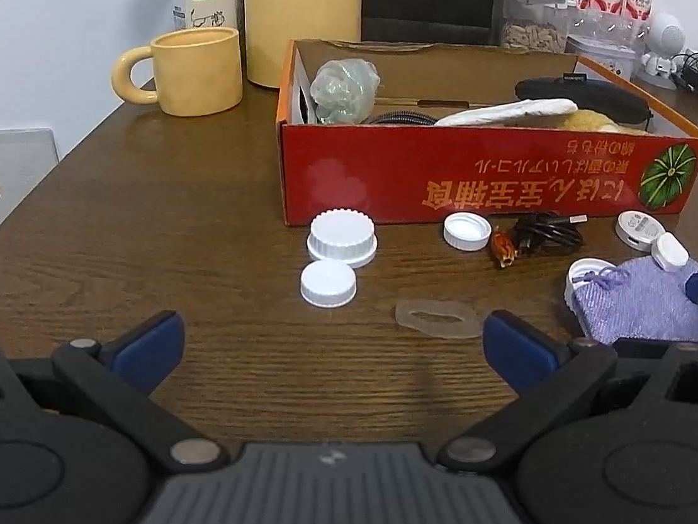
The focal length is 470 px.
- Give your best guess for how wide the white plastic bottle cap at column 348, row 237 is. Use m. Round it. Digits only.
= 0.04
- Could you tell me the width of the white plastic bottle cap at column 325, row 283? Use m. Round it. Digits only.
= 0.03
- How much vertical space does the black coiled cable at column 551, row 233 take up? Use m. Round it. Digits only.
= 0.02
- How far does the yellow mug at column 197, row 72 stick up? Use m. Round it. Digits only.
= 0.08
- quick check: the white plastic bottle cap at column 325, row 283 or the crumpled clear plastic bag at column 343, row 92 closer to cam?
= white plastic bottle cap
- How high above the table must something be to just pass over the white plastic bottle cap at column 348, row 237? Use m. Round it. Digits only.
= 0.02
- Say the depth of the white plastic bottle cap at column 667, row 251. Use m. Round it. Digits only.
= 0.25
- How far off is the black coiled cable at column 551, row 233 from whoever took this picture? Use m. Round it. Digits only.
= 0.27
